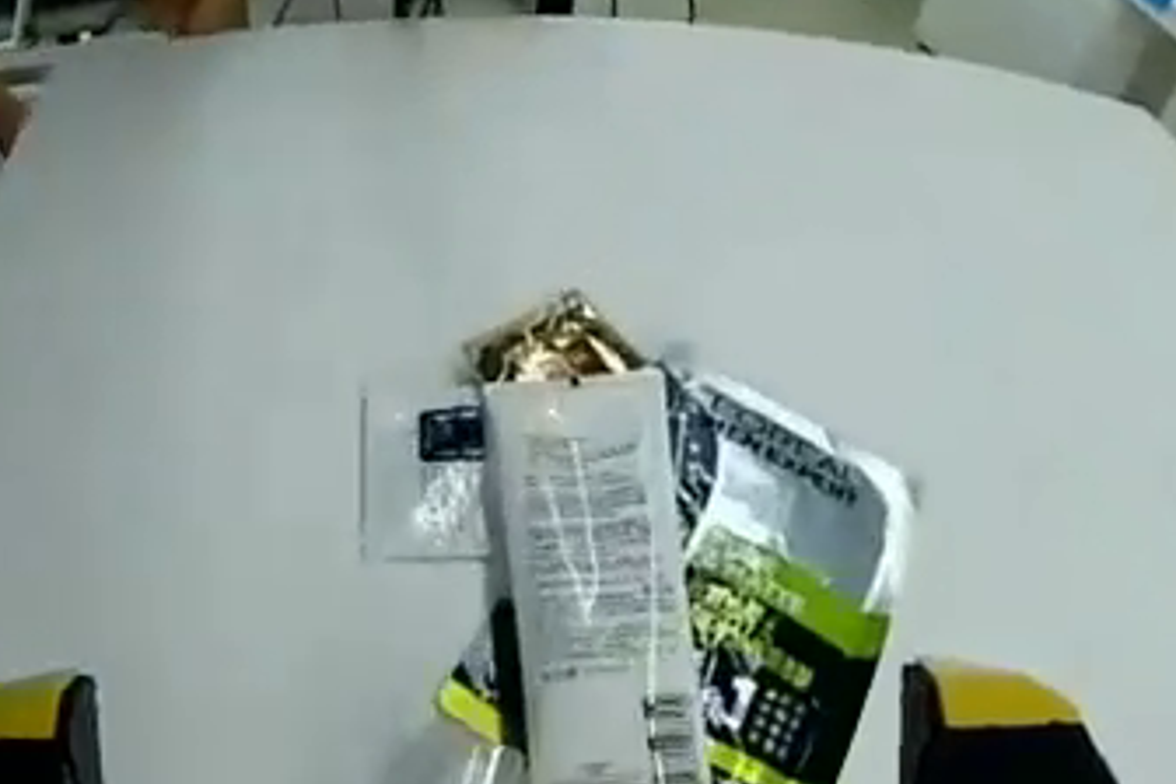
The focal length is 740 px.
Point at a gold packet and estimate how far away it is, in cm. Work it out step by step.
Location: (558, 344)
Endpoints: (465, 347), (619, 330)
Span in the image = √((619 - 465)² + (347 - 330)²) = 155 px
Actual span ≈ 5.9 cm
Depth = focal length × actual span / span in the image = 740 × 5.9 / 155 = 28.2 cm
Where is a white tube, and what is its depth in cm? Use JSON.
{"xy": [582, 449], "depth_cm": 22.7}
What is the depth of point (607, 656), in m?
0.17
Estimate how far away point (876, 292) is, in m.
0.32
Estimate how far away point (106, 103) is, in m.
0.37
